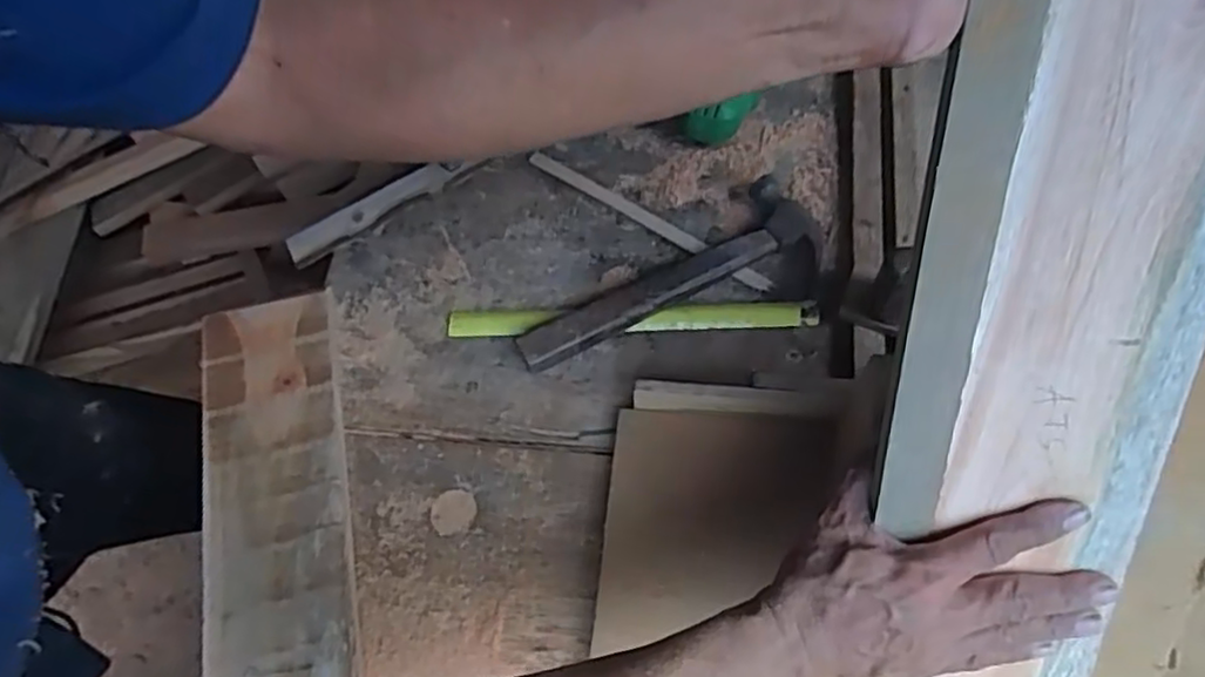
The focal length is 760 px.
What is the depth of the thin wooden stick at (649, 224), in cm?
64.5
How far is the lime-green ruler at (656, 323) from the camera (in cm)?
61.0
